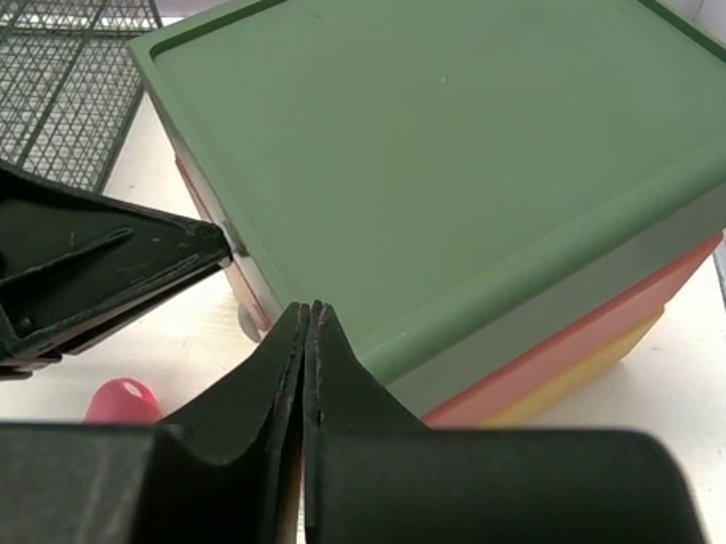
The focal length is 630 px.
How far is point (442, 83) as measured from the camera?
0.240m

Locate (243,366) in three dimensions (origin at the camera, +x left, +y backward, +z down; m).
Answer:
(0.020, -0.105, 0.016)

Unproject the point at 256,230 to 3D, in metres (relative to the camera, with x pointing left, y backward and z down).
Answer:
(0.036, -0.206, -0.014)

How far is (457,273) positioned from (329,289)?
40 mm

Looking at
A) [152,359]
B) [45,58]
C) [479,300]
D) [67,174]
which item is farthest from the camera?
[45,58]

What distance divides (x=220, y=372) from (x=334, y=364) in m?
0.327

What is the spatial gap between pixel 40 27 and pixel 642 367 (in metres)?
0.617

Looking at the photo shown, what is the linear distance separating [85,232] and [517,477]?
0.217 meters

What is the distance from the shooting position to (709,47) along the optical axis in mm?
240

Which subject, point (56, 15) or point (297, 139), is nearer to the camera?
point (297, 139)

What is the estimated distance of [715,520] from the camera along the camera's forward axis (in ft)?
1.196

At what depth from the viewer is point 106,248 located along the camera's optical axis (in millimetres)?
220

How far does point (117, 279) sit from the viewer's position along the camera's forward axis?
219mm

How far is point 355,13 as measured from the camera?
0.265 meters

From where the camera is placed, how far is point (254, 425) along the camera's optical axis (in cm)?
7.9

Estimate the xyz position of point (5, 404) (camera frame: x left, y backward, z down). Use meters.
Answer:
(0.239, -0.409, 0.089)

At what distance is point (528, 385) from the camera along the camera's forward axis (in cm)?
29.8

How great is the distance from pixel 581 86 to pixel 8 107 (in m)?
0.521

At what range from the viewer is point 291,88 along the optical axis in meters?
0.242

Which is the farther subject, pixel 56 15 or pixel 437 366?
pixel 56 15

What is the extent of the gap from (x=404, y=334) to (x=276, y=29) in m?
0.153

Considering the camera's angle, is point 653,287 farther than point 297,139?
Yes

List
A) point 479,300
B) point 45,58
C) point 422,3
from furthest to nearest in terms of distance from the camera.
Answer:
point 45,58
point 422,3
point 479,300
